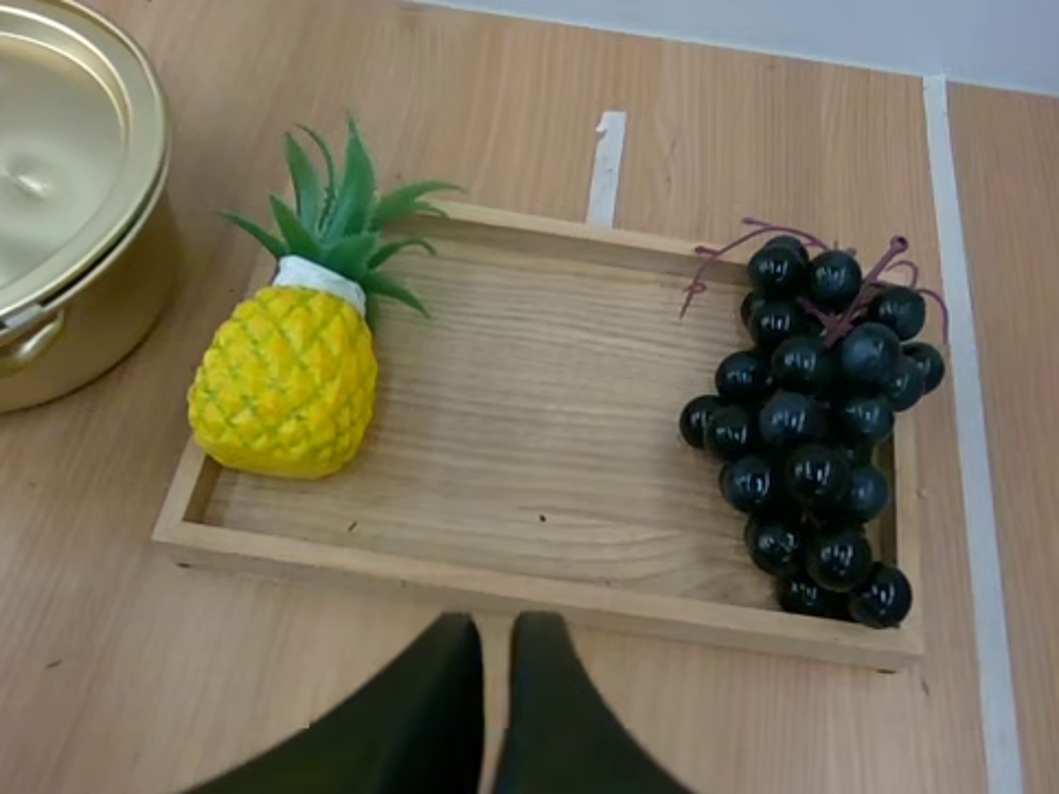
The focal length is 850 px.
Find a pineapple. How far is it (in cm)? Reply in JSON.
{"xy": [286, 378], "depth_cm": 26.6}
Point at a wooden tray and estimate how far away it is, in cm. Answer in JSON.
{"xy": [525, 477], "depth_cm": 31.8}
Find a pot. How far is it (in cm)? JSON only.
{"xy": [31, 237], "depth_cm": 27.4}
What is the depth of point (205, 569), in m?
0.301
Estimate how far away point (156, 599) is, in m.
0.295
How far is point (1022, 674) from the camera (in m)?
0.307
